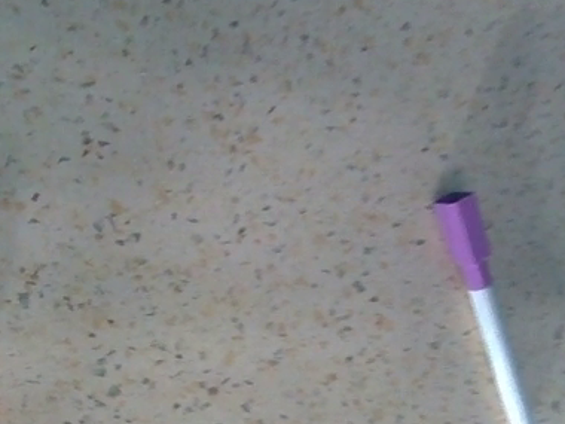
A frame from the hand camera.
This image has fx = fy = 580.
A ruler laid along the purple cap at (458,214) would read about 3.5 centimetres.
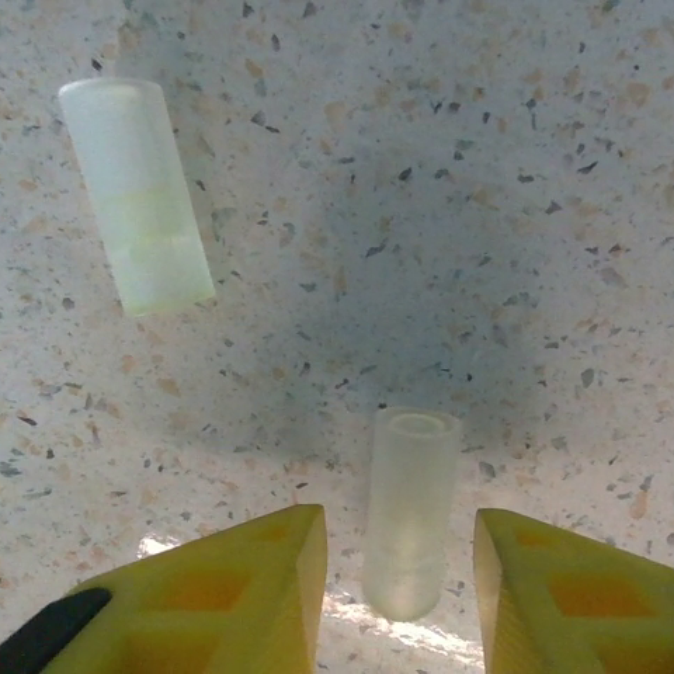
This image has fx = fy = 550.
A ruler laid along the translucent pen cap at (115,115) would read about 3.9 centimetres.
